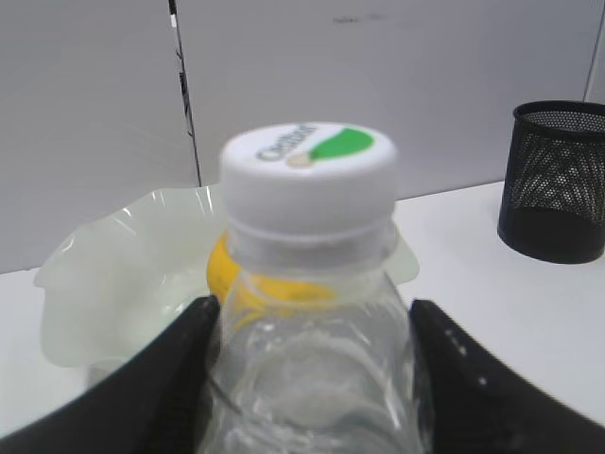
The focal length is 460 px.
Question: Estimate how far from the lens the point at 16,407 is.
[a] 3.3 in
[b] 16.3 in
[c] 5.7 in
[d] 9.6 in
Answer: [d] 9.6 in

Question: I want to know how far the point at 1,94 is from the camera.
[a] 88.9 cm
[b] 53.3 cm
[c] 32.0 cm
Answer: [c] 32.0 cm

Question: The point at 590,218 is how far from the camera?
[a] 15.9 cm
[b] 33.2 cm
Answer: [b] 33.2 cm

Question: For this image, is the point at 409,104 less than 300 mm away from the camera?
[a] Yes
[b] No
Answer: [b] No

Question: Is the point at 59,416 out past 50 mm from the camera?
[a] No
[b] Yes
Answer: [b] Yes

